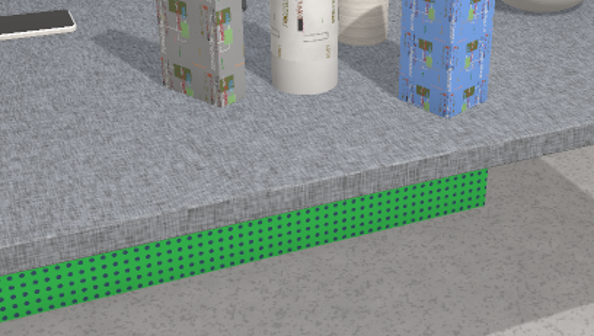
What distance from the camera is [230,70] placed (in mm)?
1039

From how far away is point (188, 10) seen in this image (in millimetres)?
1022

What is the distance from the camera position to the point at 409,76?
3.402 ft

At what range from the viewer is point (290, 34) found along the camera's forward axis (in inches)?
41.13

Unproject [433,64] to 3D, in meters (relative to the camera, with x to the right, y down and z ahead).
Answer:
(0.145, -0.110, 1.005)

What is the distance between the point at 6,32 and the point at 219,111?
1.154 ft

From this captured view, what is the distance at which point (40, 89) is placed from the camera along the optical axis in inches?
43.16

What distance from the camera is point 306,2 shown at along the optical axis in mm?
1024

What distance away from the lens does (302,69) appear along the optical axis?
1.061 m

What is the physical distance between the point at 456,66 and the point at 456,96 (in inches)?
1.45

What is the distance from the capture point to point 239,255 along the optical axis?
211.6cm

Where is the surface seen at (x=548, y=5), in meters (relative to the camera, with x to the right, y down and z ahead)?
(0.343, -0.223, 1.274)

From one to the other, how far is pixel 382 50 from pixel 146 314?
3.254 feet

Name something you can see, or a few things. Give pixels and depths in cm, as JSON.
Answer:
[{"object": "box", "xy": [447, 13], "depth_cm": 96.5}, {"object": "mug", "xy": [363, 0], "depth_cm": 117.8}]
